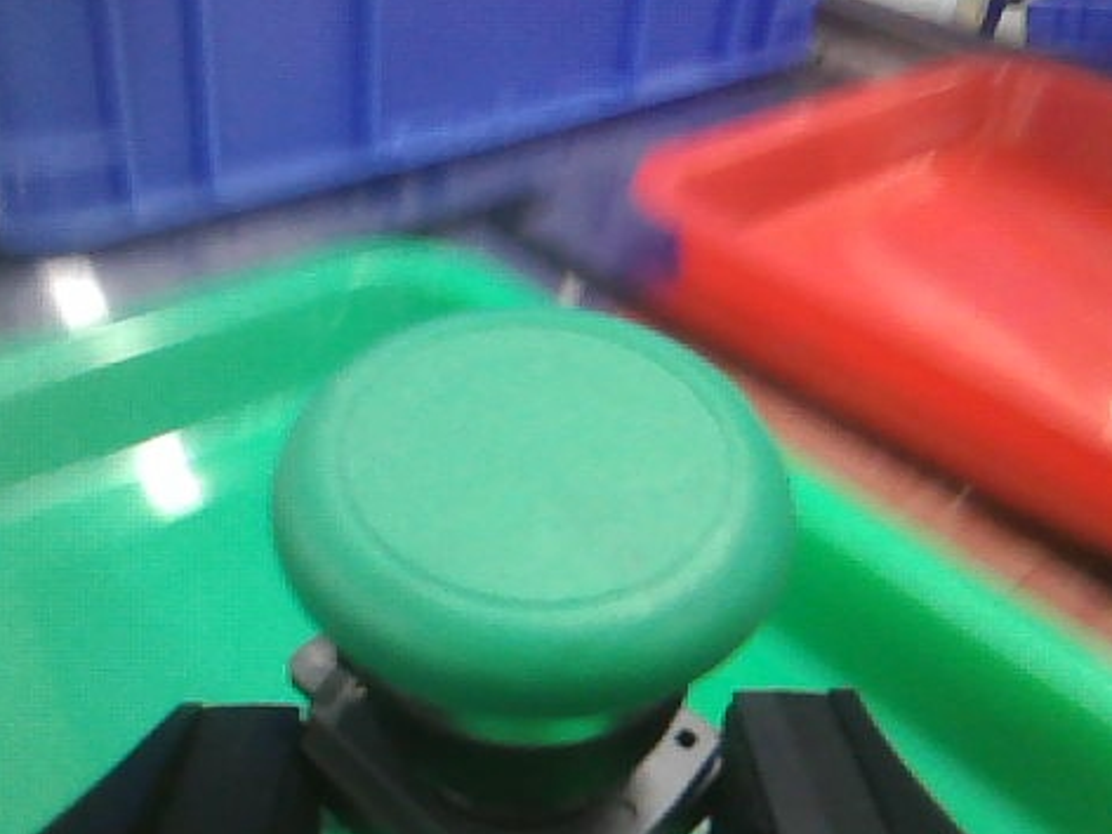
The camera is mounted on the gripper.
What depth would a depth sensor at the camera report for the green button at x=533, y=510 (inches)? About 3.3 in
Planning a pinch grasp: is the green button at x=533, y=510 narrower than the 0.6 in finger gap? No
